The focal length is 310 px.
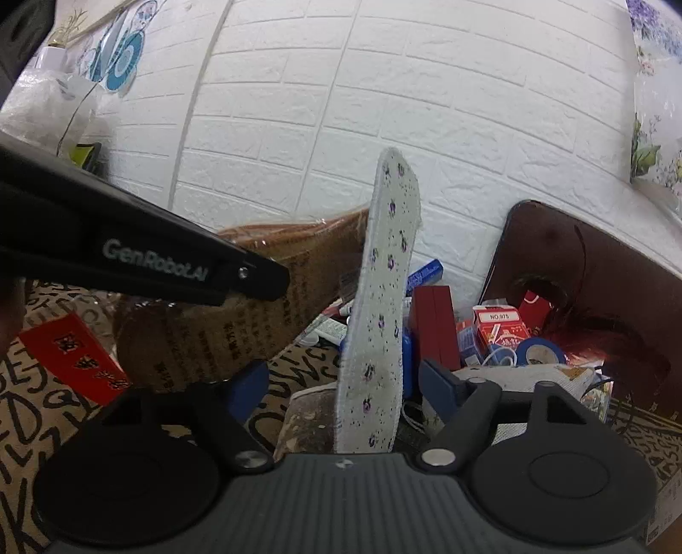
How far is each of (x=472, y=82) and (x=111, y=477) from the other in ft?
1.754

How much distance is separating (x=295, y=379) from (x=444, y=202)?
318mm

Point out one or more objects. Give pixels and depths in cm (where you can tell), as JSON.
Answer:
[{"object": "floral insole", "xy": [380, 324]}, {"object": "box", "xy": [588, 273], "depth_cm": 35.4}]

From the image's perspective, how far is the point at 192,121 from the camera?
0.559m

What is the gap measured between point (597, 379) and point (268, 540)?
1.173 feet

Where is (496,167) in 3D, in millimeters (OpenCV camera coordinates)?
(215, -176, 393)

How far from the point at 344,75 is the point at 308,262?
430 mm

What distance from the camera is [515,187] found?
15.34 inches

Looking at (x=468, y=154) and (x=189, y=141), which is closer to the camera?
(x=468, y=154)

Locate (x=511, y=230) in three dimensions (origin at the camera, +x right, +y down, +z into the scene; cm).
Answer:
(22.9, -8.3, 39.2)

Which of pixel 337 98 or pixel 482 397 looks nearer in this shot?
pixel 482 397

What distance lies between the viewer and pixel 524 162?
1.235 feet

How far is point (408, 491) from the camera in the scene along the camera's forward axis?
0.046 m

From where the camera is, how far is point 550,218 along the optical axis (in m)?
0.364

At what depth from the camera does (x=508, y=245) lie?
39.8cm

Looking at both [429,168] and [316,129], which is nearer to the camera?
[429,168]

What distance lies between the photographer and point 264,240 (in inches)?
5.85

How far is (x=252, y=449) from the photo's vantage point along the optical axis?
0.058 meters
